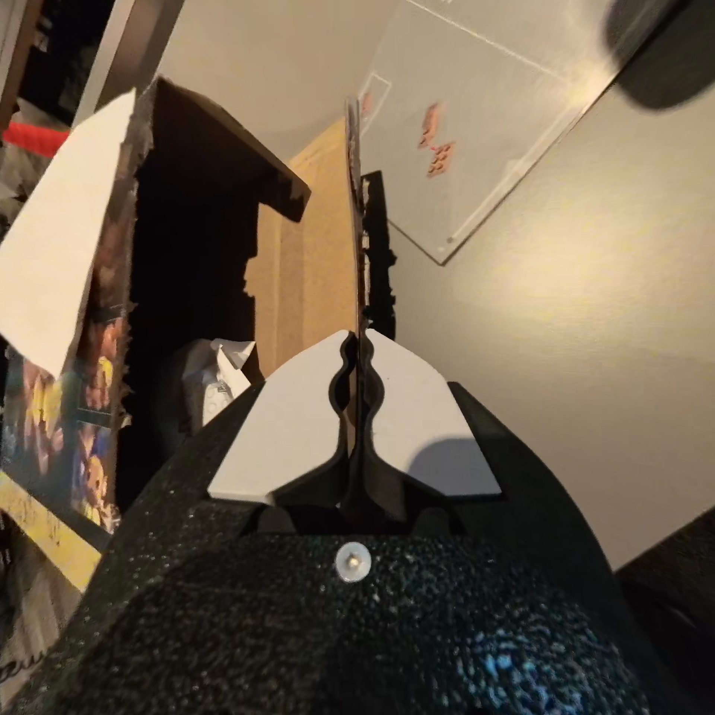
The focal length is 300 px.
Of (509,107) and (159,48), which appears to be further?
(159,48)

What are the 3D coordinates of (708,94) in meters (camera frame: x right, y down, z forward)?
(0.138, -0.103, 0.118)

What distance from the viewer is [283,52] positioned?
23.7 cm

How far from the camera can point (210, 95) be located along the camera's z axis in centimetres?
28.2

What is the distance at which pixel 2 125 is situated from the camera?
1069 millimetres

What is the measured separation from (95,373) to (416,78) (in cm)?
23.8

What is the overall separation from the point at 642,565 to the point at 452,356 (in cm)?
11.2

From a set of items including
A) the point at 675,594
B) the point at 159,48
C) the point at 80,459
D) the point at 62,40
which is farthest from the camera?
the point at 62,40

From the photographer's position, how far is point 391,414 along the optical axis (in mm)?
83

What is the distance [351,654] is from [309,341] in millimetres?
134

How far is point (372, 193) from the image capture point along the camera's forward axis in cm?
19.0

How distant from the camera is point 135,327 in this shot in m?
0.250

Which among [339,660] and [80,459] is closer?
[339,660]

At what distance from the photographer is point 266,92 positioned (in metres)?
0.244

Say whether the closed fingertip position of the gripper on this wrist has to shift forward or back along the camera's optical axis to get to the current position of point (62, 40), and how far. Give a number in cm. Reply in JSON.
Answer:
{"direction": "forward", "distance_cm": 97.8}

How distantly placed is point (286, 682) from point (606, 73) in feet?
0.750

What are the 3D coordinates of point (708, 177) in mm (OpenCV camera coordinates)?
(136, -70, 117)

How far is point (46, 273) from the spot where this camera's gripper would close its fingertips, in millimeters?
164

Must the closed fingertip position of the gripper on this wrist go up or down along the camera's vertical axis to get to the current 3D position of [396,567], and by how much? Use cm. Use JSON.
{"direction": "down", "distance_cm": 4.5}

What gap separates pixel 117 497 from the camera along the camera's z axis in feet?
0.581

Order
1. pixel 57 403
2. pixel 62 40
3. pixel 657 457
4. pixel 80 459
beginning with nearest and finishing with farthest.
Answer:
pixel 657 457
pixel 80 459
pixel 57 403
pixel 62 40

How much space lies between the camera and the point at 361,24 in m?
0.202

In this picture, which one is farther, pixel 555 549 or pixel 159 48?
pixel 159 48

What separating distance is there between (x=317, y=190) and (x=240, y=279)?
0.258 ft

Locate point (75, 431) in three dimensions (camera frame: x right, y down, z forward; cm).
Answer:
(-14.0, 3.7, 14.9)

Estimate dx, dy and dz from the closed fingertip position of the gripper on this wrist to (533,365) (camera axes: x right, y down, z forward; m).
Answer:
(0.084, 0.015, -0.001)

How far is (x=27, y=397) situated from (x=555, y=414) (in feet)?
1.049
